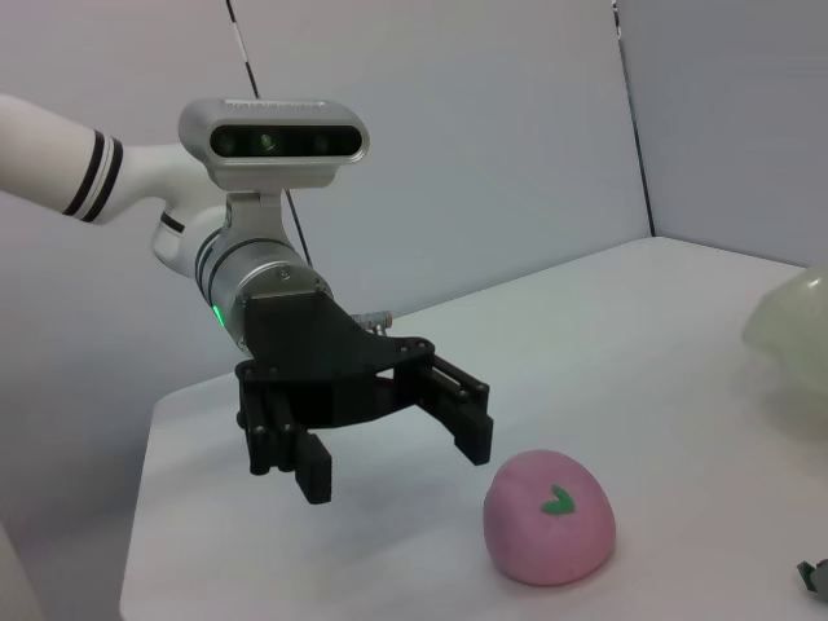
Input: Quick one: is the peach under 40 mm wide?
1. No
2. Yes
Output: 1
